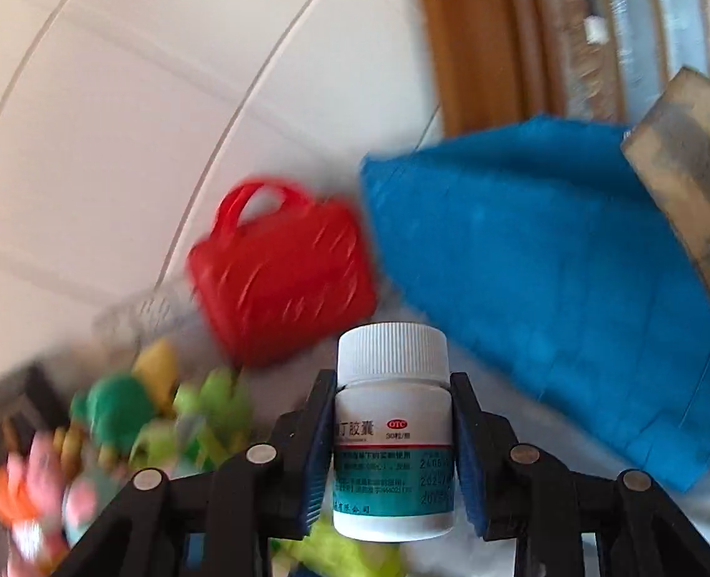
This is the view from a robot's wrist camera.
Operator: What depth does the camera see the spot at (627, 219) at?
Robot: About 8.3 inches.
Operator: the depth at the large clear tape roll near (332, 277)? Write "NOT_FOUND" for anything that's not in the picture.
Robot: NOT_FOUND
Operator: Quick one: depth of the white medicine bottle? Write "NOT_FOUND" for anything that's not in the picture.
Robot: About 3.5 inches.
